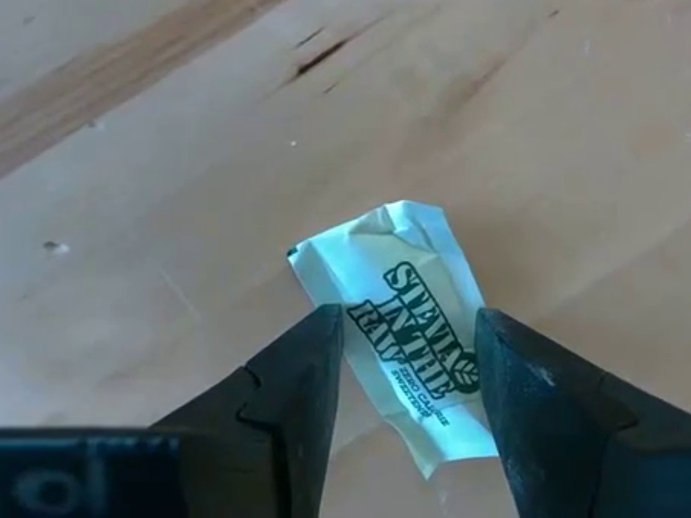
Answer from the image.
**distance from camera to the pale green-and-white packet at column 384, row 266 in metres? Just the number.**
0.10

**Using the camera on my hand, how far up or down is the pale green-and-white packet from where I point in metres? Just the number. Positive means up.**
+0.02

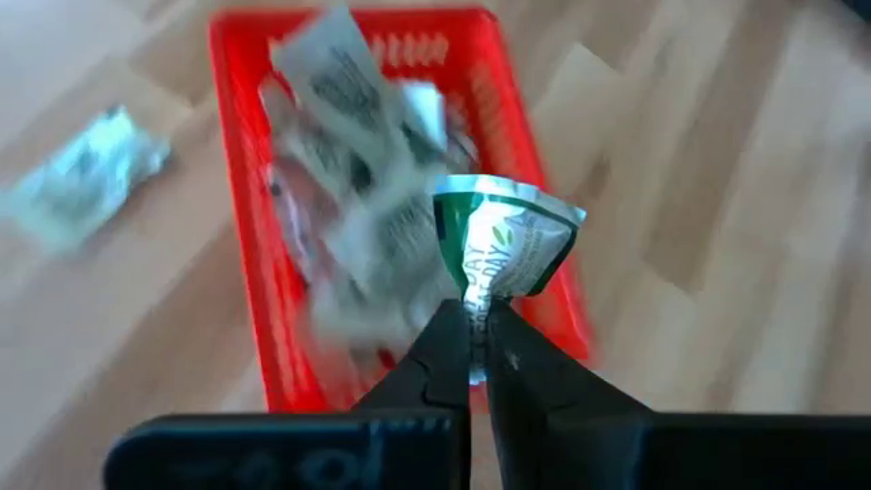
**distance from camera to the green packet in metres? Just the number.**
0.11

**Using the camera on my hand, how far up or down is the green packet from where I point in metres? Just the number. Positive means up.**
+0.02

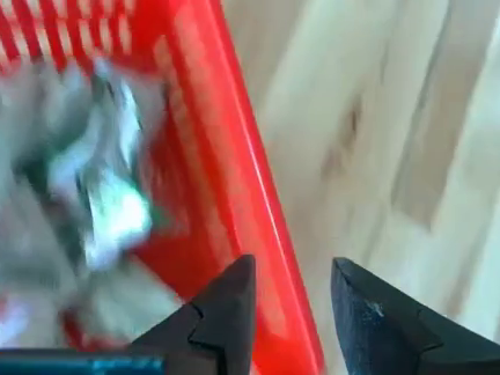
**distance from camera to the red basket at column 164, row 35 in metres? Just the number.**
0.14

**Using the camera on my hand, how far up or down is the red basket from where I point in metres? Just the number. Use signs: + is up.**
+0.07

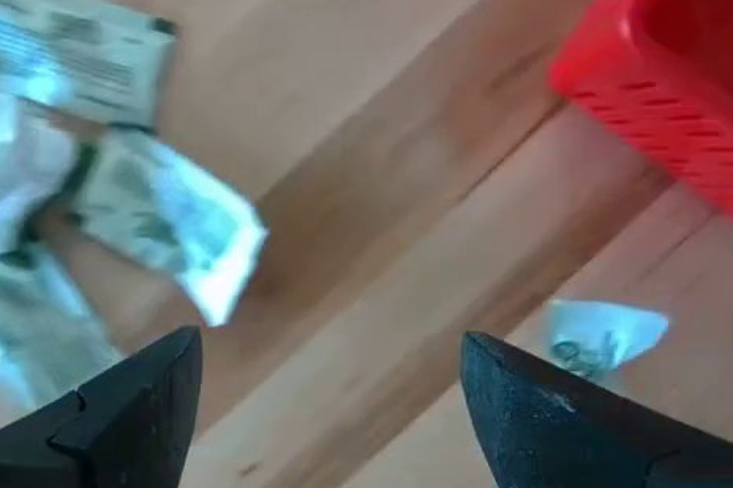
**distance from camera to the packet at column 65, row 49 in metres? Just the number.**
0.15

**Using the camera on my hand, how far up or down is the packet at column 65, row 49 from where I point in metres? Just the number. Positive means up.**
+0.06

